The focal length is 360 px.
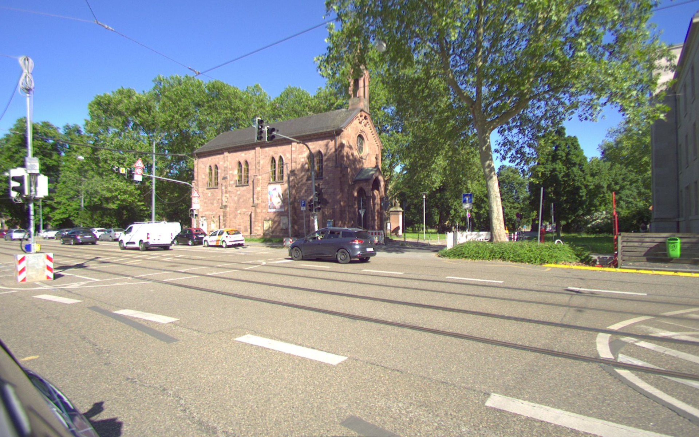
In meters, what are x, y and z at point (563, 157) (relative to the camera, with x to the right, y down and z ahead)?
(26.45, -6.98, 43.86)

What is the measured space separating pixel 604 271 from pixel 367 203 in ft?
68.6

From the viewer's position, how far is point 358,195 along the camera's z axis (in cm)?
3457

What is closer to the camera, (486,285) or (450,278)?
(486,285)

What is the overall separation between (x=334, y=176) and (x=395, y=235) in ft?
45.6

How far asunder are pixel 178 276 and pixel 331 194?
20.3 m

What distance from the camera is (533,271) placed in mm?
13879

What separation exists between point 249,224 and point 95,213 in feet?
157

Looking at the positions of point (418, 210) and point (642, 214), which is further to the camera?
point (418, 210)

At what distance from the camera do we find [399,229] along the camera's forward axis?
42423mm

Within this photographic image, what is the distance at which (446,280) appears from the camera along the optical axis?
10.9 meters

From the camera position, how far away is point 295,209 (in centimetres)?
3354

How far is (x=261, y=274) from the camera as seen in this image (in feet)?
41.4

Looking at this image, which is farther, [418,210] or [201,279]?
[418,210]

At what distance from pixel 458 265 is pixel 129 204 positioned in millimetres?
48779

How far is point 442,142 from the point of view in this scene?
23.4m

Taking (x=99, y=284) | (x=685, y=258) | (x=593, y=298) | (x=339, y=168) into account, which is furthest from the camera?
(x=339, y=168)

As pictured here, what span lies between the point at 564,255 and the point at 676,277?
3430 mm

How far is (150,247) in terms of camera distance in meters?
23.1

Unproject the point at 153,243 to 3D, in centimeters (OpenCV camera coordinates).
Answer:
(-1206, 158, 2291)

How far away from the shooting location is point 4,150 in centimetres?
5853

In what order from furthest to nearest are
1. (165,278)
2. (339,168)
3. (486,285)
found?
(339,168)
(165,278)
(486,285)

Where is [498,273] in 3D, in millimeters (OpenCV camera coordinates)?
(5464, 1946, 12869)
